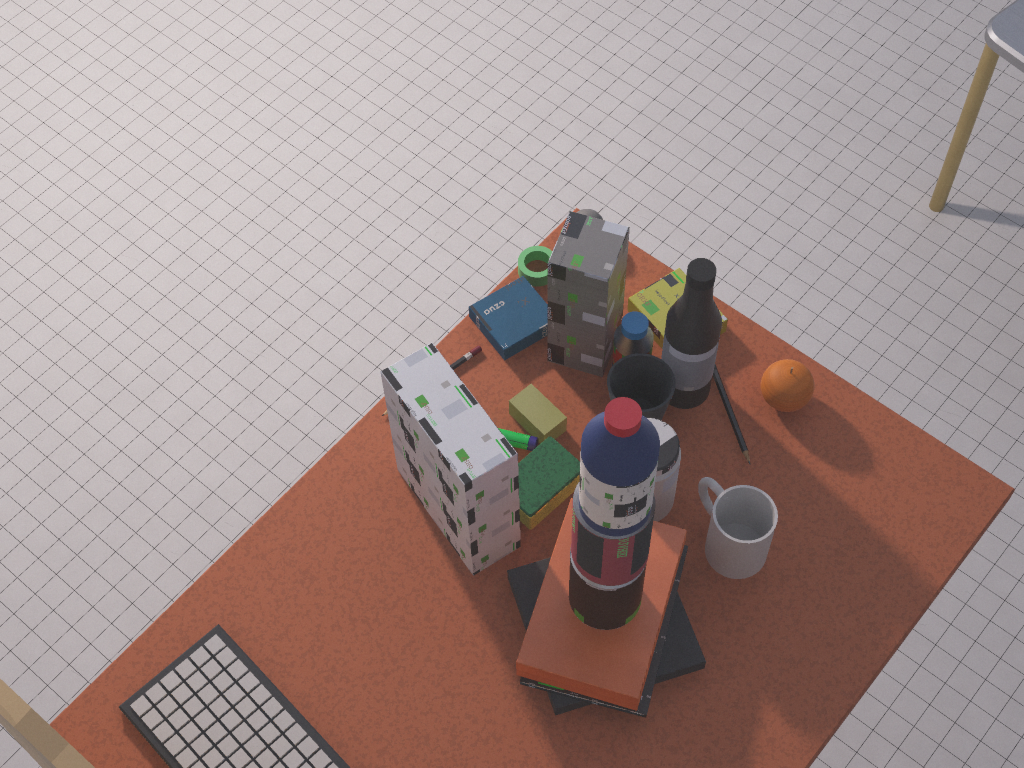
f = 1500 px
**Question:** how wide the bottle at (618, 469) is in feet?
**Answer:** 0.2 feet

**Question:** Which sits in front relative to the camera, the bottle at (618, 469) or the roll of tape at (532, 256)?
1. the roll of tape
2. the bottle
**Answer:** 2. the bottle

